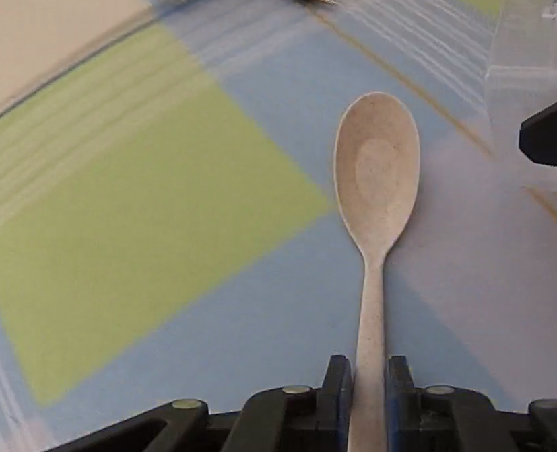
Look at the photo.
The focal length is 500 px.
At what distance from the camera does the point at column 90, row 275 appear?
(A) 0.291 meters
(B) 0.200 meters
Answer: B
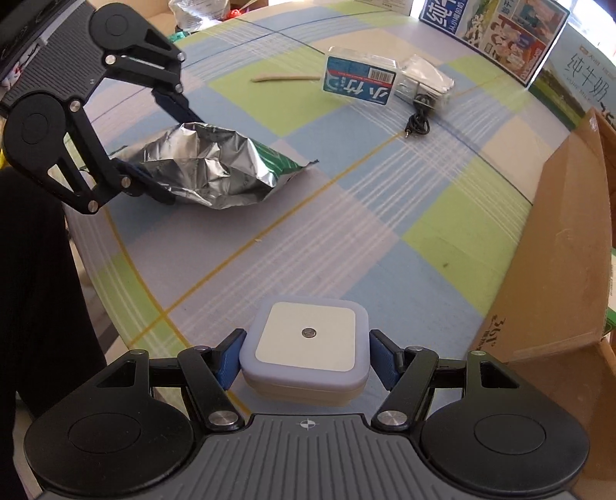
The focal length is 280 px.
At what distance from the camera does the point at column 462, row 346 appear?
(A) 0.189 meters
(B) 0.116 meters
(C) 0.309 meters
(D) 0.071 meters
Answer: A
